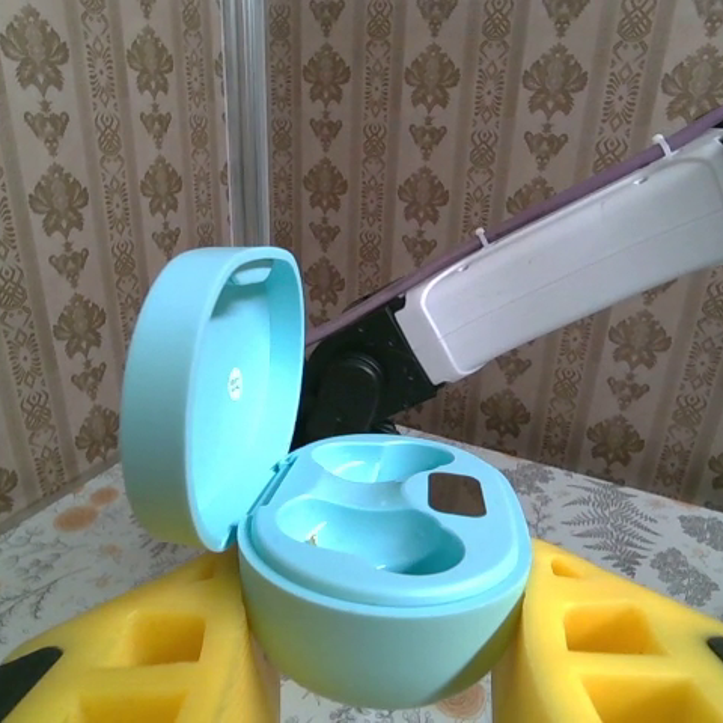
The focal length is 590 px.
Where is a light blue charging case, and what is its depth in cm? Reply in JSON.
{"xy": [384, 595], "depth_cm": 6.9}
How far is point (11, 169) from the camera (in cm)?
54.2
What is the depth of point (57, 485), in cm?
66.2
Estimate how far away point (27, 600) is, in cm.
49.3
